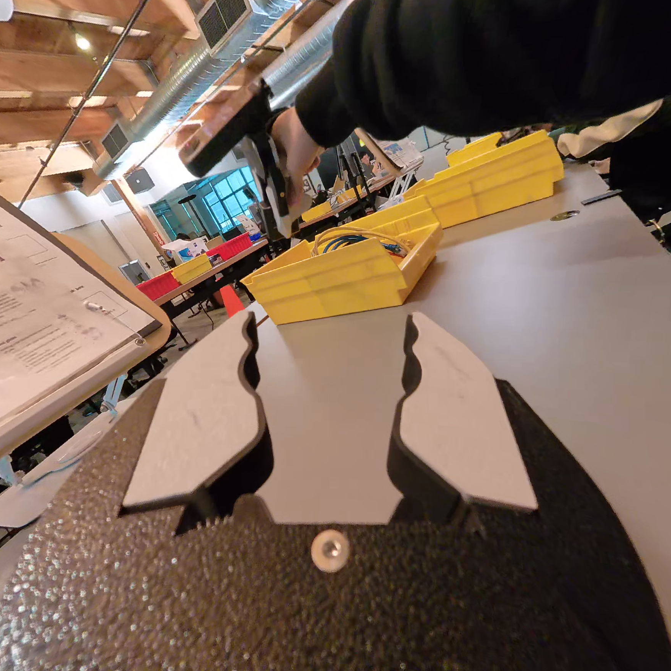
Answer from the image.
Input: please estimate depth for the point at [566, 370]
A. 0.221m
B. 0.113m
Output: A
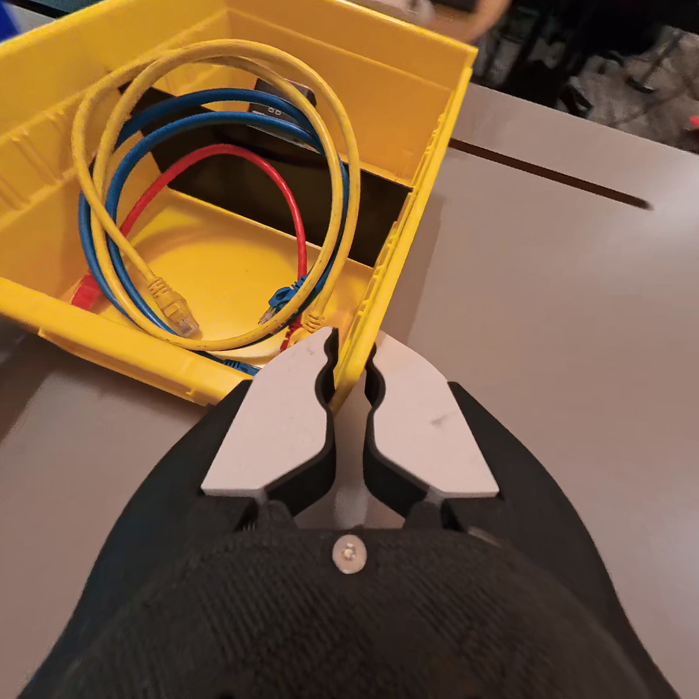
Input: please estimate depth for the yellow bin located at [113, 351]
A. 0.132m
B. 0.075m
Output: A
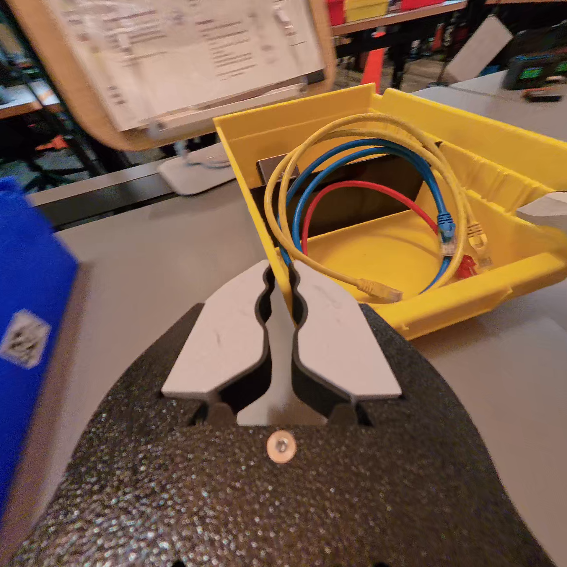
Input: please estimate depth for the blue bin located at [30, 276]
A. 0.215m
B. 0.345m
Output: A
